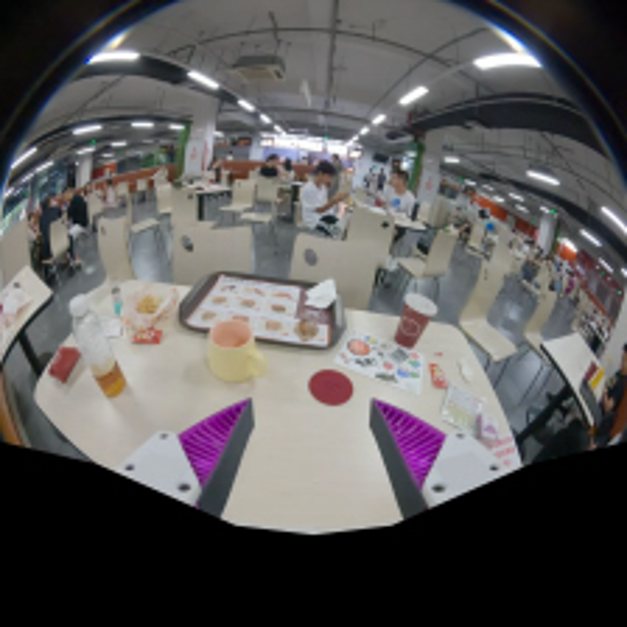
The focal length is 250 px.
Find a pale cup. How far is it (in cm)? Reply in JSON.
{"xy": [233, 351], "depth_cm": 40.2}
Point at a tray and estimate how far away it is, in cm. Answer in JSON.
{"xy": [258, 309], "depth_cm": 64.4}
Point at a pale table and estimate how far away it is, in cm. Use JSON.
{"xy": [295, 463], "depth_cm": 33.2}
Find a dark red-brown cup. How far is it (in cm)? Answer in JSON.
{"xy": [412, 326], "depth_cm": 57.1}
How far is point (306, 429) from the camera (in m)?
0.39
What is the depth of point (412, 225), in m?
2.20
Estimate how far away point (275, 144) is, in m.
6.29
